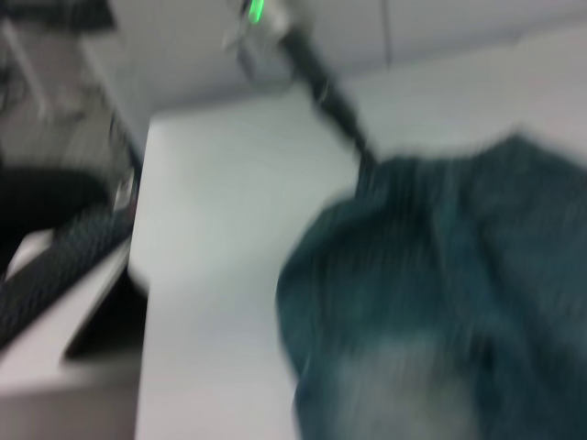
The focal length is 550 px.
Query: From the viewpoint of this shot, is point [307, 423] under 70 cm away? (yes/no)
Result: yes
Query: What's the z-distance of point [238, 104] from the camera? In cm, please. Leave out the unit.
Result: 85.3
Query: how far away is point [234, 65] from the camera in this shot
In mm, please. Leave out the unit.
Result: 873
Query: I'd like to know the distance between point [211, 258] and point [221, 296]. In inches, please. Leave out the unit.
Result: 2.4
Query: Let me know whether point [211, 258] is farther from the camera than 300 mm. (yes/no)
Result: yes
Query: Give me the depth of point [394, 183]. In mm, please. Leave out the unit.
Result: 551
